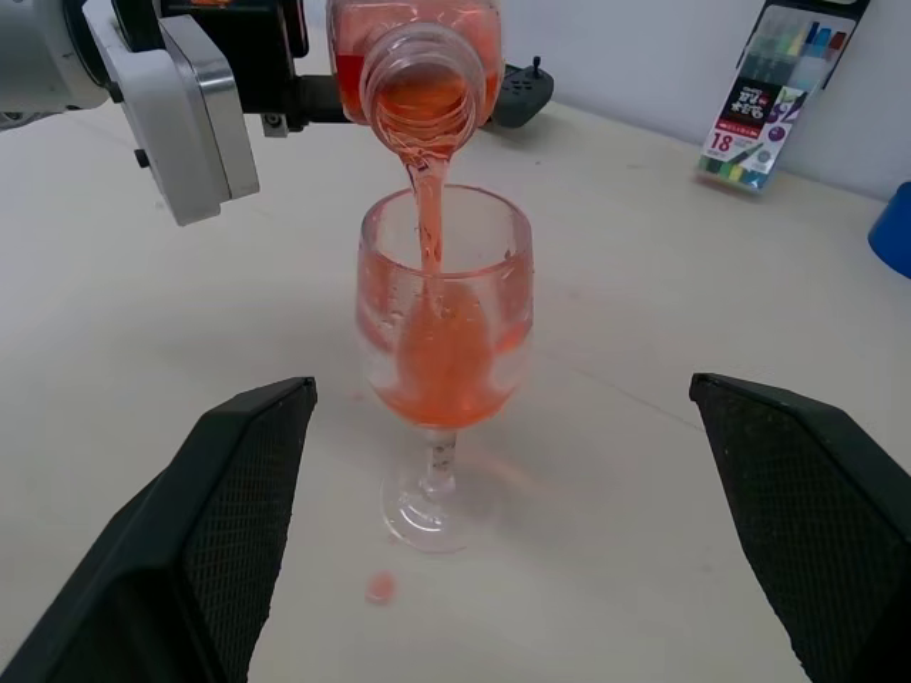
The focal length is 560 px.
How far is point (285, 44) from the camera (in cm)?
20.4
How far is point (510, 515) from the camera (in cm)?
29.7
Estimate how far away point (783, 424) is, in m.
0.077
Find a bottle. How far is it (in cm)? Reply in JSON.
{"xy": [416, 63], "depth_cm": 18.1}
